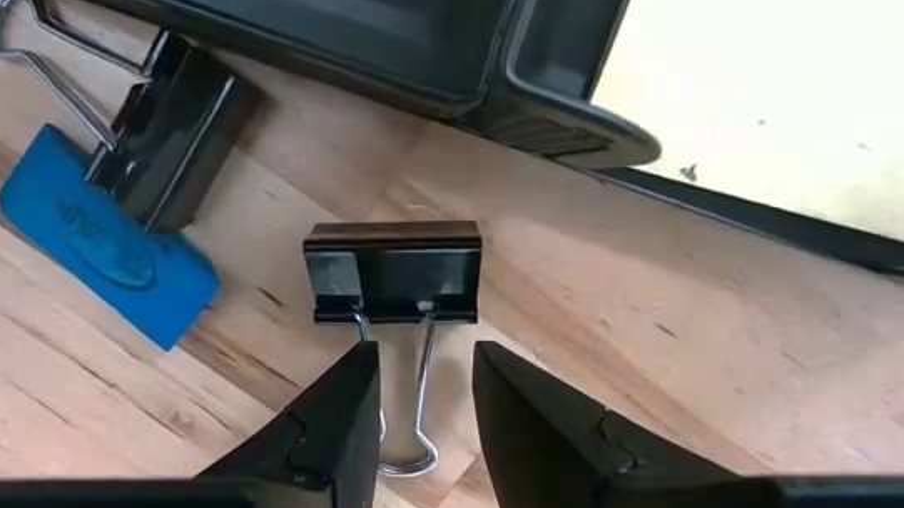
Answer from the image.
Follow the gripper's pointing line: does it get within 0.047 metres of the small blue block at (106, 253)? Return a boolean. False
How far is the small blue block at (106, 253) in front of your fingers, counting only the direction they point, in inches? About 0.3 inches.
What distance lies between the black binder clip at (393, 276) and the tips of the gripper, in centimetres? About 2.0 centimetres.
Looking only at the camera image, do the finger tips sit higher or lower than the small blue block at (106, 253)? Lower.
